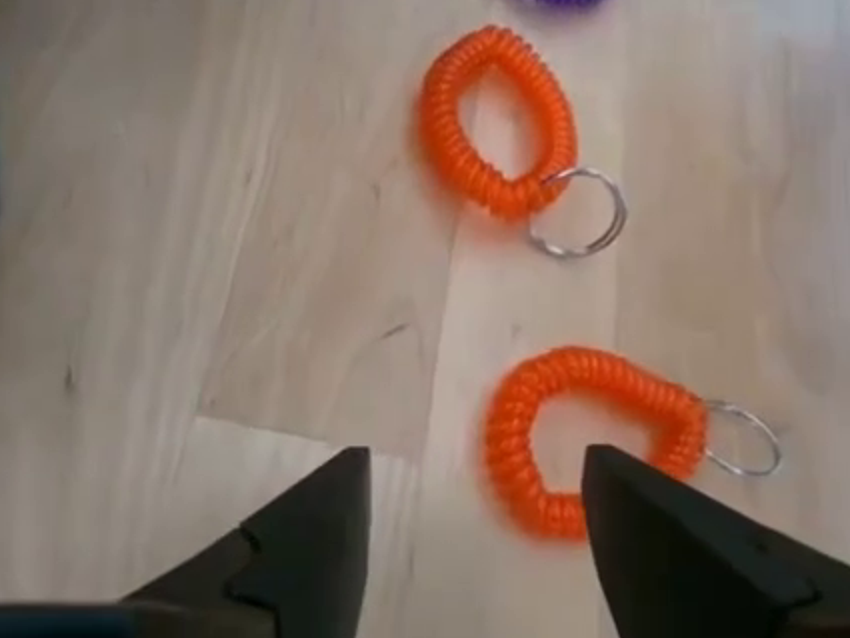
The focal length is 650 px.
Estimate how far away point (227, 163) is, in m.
0.146
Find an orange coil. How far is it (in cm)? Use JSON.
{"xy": [487, 49], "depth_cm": 17.1}
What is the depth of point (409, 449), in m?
0.141
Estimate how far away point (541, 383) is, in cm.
15.0
